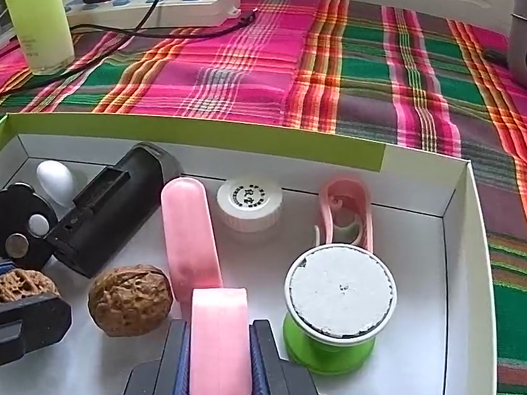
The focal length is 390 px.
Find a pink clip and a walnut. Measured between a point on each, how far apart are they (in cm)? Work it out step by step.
Pink clip: pixel (219, 334), depth: about 11.0 cm
Walnut: pixel (128, 300), depth: about 12.5 cm
Difference in the image plane: about 3.1 cm
Depth difference = 12.5 - 11.0 = 1.5 cm
Distance = sqrt(difference in the image plane^2 + depth difference^2) = sqrt(3.1^2 + 1.5^2) = 3.4 cm
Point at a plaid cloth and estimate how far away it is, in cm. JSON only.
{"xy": [320, 69], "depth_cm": 25.7}
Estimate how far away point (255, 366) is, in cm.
9.7
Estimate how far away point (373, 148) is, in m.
0.14
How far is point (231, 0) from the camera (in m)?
0.34
